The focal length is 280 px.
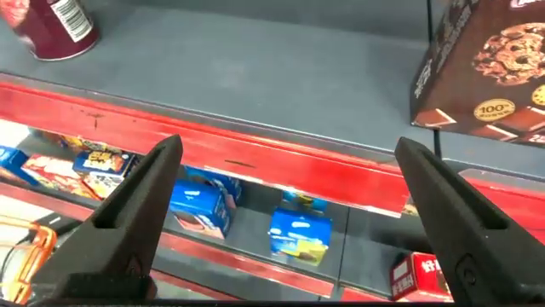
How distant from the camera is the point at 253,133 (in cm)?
21.4

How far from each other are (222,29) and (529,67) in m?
0.246

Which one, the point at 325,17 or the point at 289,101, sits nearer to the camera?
the point at 289,101

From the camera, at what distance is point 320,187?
223mm

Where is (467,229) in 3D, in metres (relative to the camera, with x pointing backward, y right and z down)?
(-0.077, 0.055, 0.022)

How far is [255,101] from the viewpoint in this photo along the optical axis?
0.227 m

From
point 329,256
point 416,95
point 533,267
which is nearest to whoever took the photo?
point 533,267

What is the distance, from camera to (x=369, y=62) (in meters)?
0.247

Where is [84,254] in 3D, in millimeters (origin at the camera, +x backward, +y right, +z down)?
(-66, -45, 24)

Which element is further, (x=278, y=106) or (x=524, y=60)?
(x=278, y=106)

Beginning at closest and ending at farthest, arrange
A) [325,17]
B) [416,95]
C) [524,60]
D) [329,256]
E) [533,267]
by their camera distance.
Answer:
[533,267] → [524,60] → [416,95] → [325,17] → [329,256]

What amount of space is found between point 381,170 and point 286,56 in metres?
0.134

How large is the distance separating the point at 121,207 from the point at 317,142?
14.7cm

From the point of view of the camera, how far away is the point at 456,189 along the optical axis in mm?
91

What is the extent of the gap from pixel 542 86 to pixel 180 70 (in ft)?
0.838

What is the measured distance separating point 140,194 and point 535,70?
20.2 cm

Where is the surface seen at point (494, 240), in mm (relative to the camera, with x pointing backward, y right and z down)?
(-72, 58, 23)

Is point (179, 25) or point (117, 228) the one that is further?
point (179, 25)

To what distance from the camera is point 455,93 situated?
175 mm

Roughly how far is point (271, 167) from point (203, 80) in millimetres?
98

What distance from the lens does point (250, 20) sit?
29.3 centimetres

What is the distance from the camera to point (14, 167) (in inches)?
23.95

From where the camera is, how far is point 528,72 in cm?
15.1
